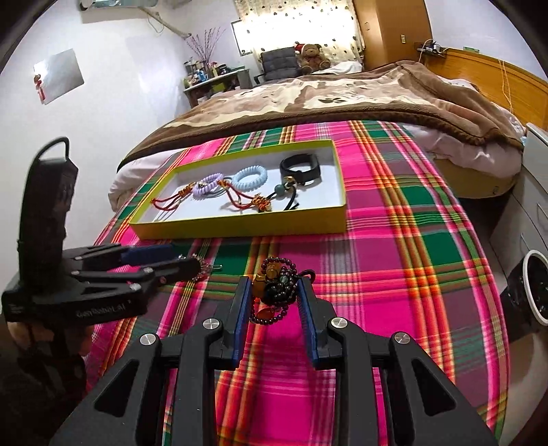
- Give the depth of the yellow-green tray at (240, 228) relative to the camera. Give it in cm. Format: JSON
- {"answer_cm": 21.0}
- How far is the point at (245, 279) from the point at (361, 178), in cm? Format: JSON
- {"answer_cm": 20.5}
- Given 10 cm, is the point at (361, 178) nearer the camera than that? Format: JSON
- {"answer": false}
